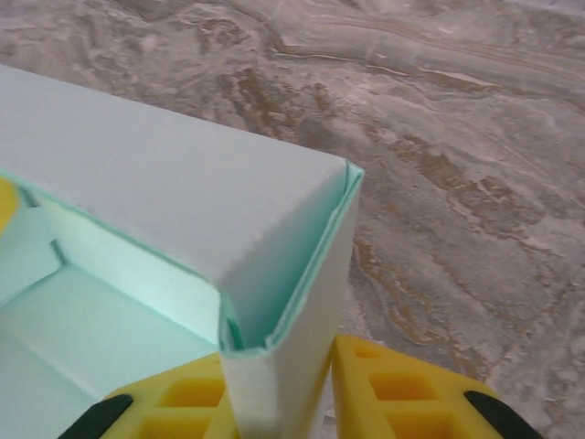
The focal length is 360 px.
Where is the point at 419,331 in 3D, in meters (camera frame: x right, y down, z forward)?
(0.083, 0.074, 0.234)

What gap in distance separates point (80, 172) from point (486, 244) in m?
0.260

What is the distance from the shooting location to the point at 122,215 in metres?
0.060

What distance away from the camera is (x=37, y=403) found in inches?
5.84

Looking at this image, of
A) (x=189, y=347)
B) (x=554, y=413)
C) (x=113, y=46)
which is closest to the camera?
(x=189, y=347)

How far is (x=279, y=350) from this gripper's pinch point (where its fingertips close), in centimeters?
4.3

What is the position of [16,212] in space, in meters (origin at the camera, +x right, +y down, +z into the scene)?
(-0.117, -0.003, 0.149)

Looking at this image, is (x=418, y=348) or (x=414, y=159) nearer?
(x=418, y=348)

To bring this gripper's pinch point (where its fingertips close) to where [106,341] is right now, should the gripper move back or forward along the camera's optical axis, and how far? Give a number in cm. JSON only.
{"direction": "forward", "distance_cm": 6.9}

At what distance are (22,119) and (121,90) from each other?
0.903 feet

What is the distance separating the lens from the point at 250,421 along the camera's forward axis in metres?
0.058

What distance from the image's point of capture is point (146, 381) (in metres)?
0.070

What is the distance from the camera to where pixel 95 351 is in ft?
0.525

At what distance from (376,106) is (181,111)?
0.170 metres

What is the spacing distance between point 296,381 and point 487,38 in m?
0.378

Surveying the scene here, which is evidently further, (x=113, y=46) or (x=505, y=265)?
(x=113, y=46)

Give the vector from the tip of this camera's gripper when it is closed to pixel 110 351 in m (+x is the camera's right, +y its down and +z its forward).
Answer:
(-0.084, 0.024, 0.066)

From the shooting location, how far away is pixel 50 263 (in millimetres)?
178

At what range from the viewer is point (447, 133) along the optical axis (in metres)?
0.292

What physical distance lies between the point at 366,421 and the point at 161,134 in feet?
0.238

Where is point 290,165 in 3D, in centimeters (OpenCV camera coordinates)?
(-0.1, -1.2, 7.7)

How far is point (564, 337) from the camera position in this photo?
228 mm

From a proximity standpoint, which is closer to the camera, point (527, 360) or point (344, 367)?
point (344, 367)

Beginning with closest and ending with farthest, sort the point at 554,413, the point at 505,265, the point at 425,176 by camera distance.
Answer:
1. the point at 554,413
2. the point at 505,265
3. the point at 425,176

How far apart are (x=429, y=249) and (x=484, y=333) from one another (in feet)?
0.212

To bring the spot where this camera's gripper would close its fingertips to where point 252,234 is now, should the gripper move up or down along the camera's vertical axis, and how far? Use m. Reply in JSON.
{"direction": "up", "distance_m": 0.033}

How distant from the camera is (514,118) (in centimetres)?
29.5
